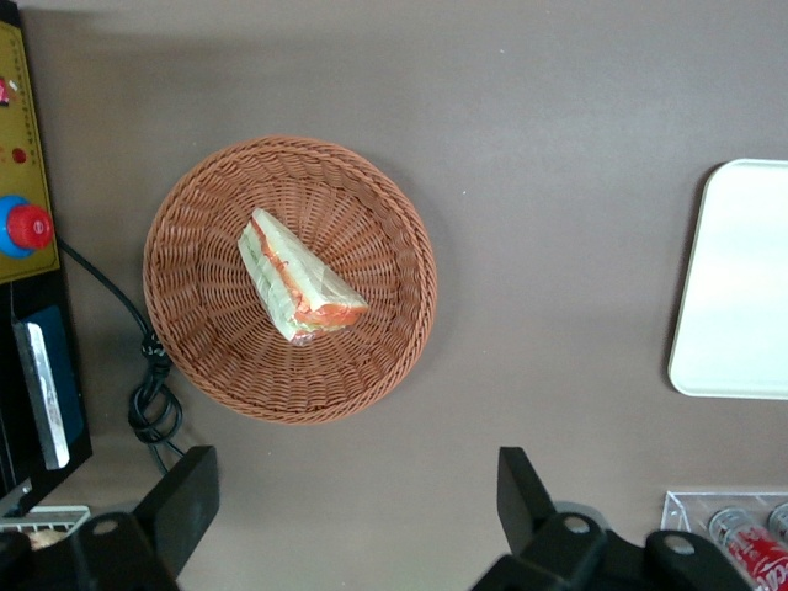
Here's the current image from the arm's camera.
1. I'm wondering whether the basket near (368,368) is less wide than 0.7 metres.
yes
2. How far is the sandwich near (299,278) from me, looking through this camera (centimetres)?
41.8 centimetres or so.
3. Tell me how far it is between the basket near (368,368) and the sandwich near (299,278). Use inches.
The distance is about 5.9 inches.
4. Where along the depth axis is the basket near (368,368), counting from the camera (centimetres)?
Somewhere near 52.2 centimetres.
